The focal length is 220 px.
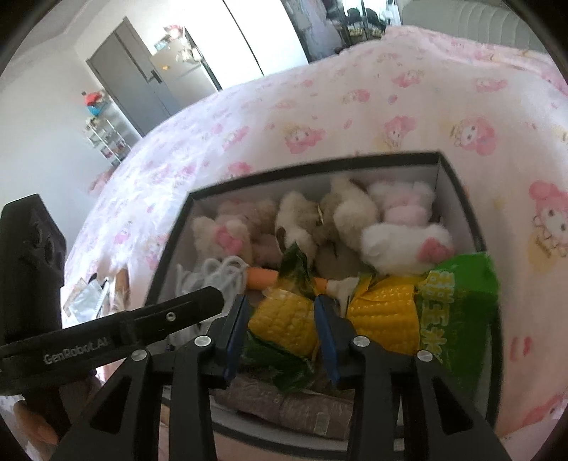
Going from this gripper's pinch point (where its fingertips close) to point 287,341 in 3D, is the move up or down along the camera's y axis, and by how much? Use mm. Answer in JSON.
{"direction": "down", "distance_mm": 27}

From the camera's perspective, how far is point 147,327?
0.284ft

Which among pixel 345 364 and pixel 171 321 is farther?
pixel 171 321

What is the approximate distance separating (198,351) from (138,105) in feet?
9.935

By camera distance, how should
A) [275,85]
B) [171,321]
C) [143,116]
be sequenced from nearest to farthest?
[171,321] → [275,85] → [143,116]

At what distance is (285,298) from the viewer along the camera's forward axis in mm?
146

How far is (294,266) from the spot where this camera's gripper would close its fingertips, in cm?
3.8

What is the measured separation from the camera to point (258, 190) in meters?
0.238

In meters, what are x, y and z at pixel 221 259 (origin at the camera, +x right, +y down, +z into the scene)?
(-0.057, 0.017, 0.202)

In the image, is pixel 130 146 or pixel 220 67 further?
pixel 130 146

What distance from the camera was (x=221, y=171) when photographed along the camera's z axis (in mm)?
435

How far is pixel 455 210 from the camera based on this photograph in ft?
0.462

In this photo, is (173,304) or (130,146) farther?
(130,146)

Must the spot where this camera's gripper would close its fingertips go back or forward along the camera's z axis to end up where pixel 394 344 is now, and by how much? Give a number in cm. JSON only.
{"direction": "back", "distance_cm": 2.5}

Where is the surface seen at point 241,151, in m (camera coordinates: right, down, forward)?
(-0.087, -0.197, 0.441)

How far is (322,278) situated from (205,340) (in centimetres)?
12.5

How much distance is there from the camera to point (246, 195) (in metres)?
0.246

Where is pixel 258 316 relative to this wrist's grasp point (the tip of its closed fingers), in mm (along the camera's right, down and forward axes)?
(-17, 15, 17)

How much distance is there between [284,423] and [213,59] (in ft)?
6.812

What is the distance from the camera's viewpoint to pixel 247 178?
9.19 inches

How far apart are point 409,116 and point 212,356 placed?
0.418m

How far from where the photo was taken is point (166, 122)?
3.407ft

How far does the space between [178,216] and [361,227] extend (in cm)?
20.3

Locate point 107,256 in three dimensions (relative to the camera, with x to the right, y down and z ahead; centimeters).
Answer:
(-48.7, 4.0, 46.5)

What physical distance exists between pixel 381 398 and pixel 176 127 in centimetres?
115.3

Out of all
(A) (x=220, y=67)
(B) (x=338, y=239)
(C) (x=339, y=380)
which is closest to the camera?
(C) (x=339, y=380)

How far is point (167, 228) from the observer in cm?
40.9
